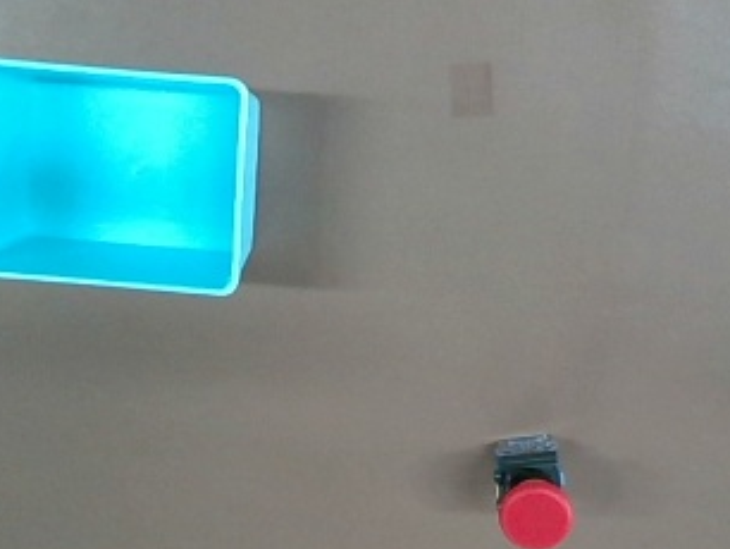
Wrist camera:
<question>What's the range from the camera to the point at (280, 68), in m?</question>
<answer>Around 0.518 m.</answer>
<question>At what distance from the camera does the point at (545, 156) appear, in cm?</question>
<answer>Around 51.6 cm.</answer>
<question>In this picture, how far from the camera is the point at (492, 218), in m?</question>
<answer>Around 0.526 m.</answer>
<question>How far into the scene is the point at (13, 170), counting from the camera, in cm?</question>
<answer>Around 52.2 cm.</answer>
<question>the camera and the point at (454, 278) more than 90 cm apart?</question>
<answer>No.</answer>
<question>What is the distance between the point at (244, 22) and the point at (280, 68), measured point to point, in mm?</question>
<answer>Around 31 mm.</answer>
